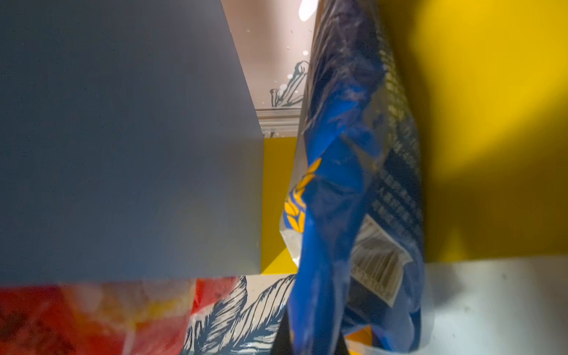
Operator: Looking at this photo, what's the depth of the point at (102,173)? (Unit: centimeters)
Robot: 9
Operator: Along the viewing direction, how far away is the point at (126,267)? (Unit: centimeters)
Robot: 10
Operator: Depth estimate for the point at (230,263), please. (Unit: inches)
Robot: 9
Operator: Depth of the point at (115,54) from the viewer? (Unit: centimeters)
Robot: 9
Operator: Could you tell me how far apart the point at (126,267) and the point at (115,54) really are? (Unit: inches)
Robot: 3
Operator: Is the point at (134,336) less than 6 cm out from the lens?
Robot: No.
